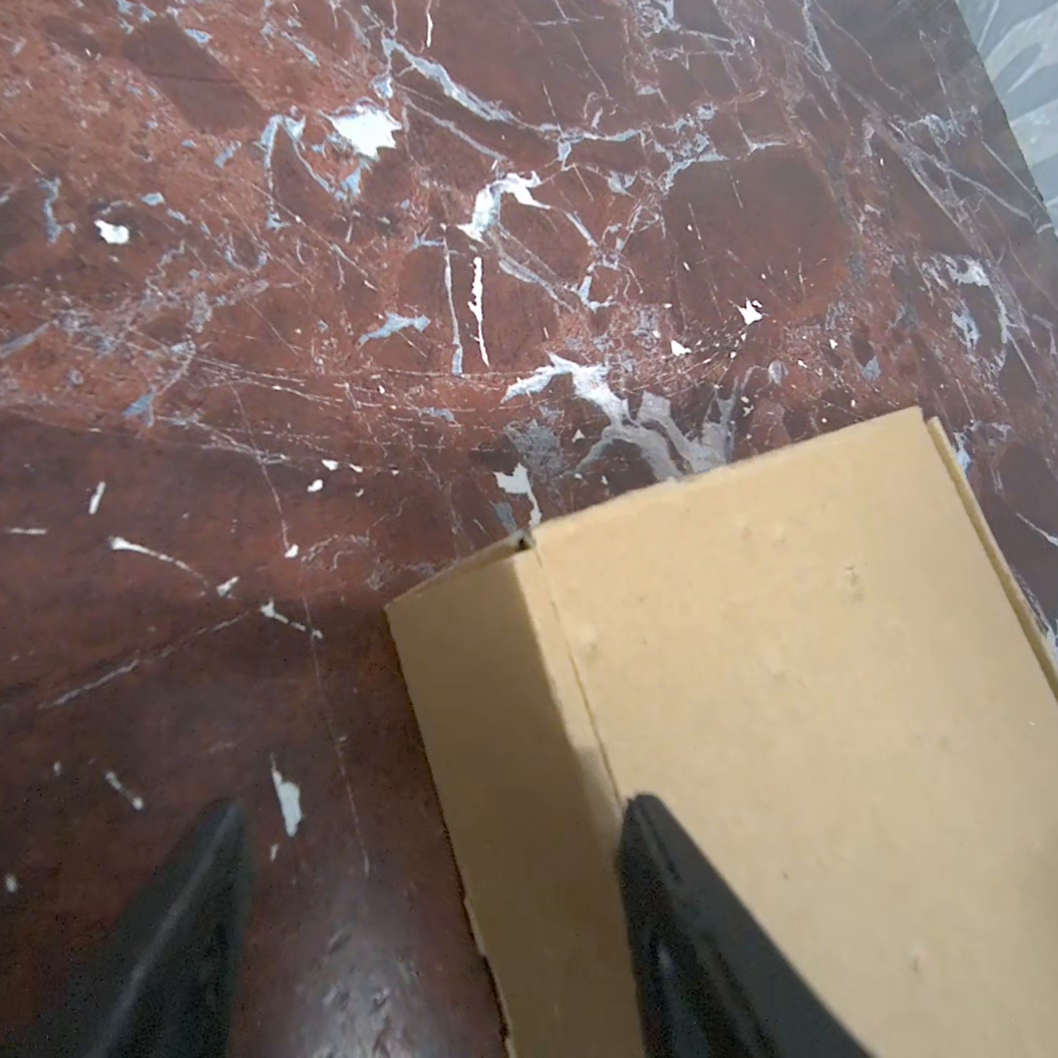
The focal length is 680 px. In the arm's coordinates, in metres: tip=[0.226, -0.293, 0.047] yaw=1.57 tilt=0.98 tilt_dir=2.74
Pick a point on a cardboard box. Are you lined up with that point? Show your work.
Cardboard box: at (761, 642)
Going straight down, the gripper lands at: (328, 815)
Error right in the picture: about 0.061 m
Error up in the picture: about 0.028 m
Picture right, in the arm's axes = (cos(yaw), sin(yaw)) = (cos(1.57), sin(1.57)) = (0.001, 1.000)
Picture up, in the arm's axes = (-sin(yaw), cos(yaw)) = (-1.000, 0.001)
Move = error right * picture right + error up * picture up = 0.061 * (0.001, 1.000) + 0.028 * (-1.000, 0.001) = (-0.028, 0.061) m
Goal = tip + move = (0.226, -0.293) + (-0.028, 0.061) = (0.198, -0.232) m
Length of the move = sqrt((-0.028)^2 + 0.061^2) = 0.067 m
Lined up (within 0.02 m)? 0.067 >= 0.02, so no
